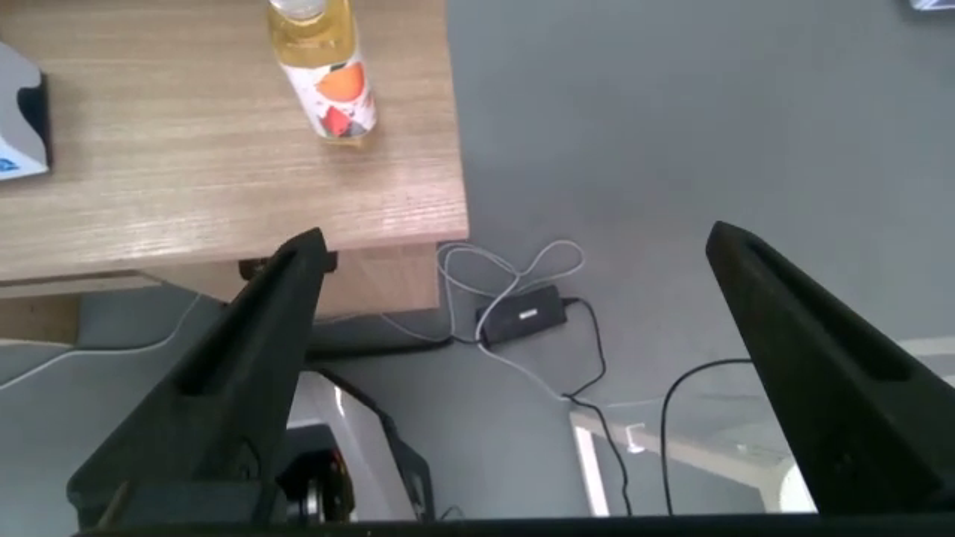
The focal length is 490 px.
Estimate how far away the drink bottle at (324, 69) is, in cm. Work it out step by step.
Actual size ≈ 5.6 cm
Edges: (289, 78), (363, 61)
Size in pixels = √((363 − 289)² + (78 − 61)²) = 76 px
Depth = focal length × actual size / size in pixels = 490 × 5.6 / 76 = 36.1 cm
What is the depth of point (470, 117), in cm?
134.5
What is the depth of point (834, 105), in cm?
146.0
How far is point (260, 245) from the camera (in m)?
0.453
